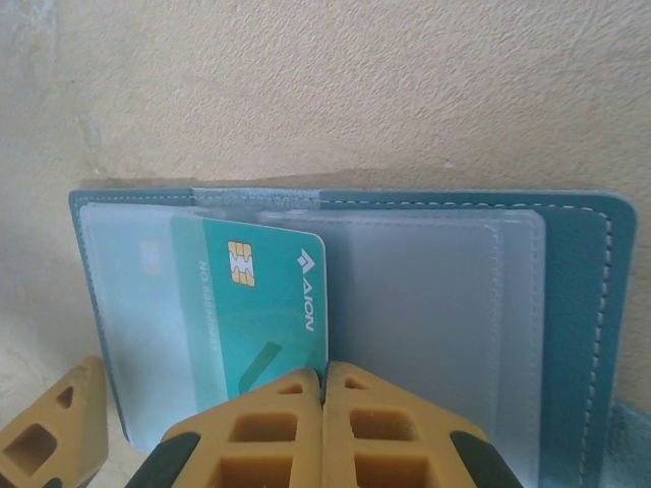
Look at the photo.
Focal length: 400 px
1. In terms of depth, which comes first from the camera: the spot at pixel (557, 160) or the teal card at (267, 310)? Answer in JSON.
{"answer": "spot at pixel (557, 160)"}
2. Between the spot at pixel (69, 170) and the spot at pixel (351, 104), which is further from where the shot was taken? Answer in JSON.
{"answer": "spot at pixel (69, 170)"}
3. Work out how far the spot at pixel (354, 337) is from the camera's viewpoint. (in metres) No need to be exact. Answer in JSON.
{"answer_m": 0.10}
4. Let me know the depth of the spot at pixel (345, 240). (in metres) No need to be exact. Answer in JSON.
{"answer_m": 0.09}
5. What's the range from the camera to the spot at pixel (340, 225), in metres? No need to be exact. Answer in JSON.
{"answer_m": 0.09}
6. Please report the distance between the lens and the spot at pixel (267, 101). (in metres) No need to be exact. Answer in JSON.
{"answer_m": 0.10}
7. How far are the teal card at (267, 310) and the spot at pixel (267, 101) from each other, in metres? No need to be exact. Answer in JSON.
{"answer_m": 0.05}
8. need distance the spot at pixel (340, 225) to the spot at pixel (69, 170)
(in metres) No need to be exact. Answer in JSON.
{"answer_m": 0.11}
